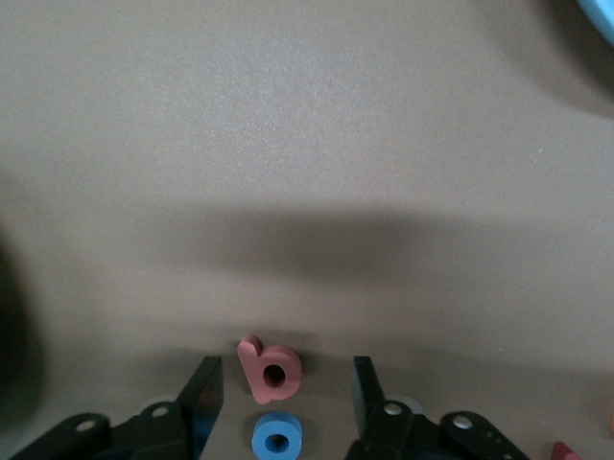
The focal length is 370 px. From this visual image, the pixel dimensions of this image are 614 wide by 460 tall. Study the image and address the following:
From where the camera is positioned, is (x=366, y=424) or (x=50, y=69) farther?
(x=50, y=69)

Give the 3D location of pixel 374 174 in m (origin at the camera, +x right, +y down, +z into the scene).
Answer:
(0.029, -0.027, 0.168)

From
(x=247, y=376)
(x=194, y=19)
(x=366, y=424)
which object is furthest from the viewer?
(x=247, y=376)

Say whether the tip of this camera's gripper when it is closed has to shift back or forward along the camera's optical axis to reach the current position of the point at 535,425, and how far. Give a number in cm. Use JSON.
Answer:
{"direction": "forward", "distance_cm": 2.3}

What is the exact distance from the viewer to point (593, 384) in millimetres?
184

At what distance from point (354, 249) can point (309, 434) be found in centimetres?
9.8

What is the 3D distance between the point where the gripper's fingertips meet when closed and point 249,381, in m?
0.025

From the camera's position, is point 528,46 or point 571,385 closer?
point 528,46

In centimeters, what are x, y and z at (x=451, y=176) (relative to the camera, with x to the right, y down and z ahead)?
(6.4, -2.6, 16.8)

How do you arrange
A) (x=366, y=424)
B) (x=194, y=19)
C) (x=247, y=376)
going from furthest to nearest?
1. (x=247, y=376)
2. (x=194, y=19)
3. (x=366, y=424)

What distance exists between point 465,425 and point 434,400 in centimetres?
8.9

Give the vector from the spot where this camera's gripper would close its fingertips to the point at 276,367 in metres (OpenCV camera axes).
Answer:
(-0.006, 0.004, 0.019)

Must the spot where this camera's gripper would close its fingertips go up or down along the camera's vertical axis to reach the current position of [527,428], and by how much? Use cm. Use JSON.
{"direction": "down", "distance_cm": 3.7}

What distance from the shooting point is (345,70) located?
6.33 inches

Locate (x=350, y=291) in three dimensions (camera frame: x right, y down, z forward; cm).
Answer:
(1.9, 2.7, 17.6)

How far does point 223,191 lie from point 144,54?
0.068m

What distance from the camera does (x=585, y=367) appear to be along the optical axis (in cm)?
18.2

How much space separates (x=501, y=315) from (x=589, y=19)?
0.135 metres

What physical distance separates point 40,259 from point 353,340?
15.3cm

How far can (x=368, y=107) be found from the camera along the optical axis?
16.3cm

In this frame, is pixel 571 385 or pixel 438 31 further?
pixel 571 385

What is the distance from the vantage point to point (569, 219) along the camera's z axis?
6.72 inches

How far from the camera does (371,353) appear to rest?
0.181 meters

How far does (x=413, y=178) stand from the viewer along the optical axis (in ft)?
0.551

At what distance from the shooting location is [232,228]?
0.172 meters

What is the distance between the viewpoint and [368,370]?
14.3 cm
